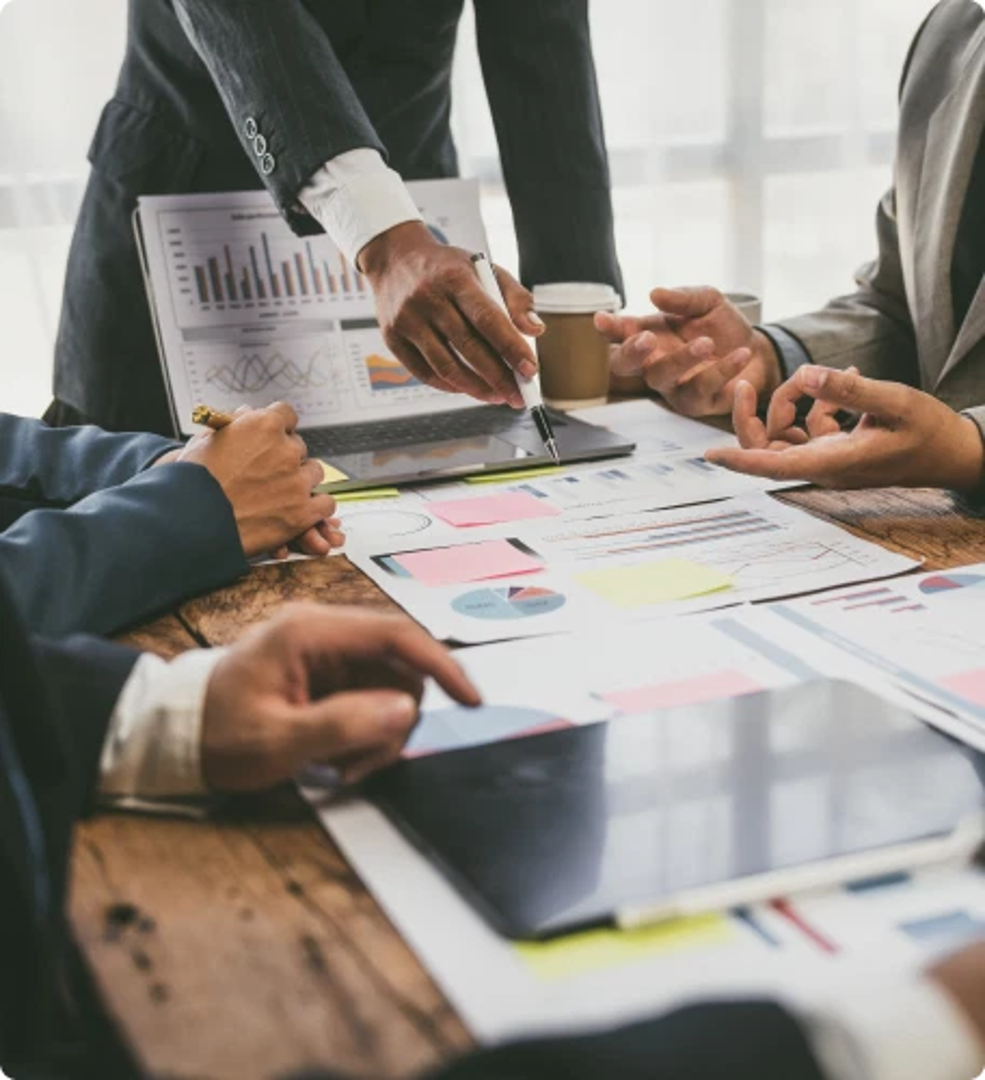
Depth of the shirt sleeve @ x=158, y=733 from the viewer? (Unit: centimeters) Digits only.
83.9

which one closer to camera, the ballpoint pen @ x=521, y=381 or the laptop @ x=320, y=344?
ballpoint pen

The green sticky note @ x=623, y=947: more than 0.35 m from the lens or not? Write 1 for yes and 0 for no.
1

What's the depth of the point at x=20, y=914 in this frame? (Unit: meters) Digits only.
0.755

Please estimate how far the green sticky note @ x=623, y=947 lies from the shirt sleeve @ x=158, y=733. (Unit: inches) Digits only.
8.7

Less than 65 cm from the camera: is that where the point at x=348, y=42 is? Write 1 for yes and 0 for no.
0

